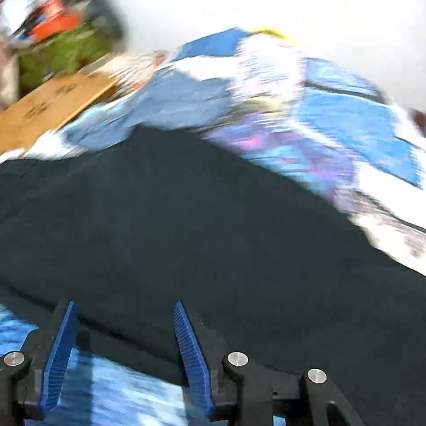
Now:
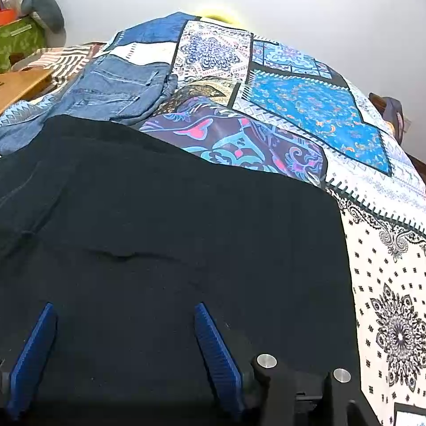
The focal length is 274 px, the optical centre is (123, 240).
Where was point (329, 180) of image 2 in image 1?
[360, 188]
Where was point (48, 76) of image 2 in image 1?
[117, 82]
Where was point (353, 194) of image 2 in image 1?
[381, 201]
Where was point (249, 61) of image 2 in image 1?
[301, 78]
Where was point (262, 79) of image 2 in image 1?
[312, 96]
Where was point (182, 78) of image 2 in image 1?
[241, 93]
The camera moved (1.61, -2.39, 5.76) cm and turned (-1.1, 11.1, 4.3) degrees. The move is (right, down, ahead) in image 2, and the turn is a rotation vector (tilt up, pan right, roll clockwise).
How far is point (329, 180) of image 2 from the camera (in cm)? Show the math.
Match in image 1: (360, 188)
Lens distortion: too large to triangulate
Estimated depth ≈ 22.9 cm
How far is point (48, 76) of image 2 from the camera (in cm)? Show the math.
Match in image 1: (117, 82)
Lens distortion: too large to triangulate
Estimated depth ≈ 66.8 cm
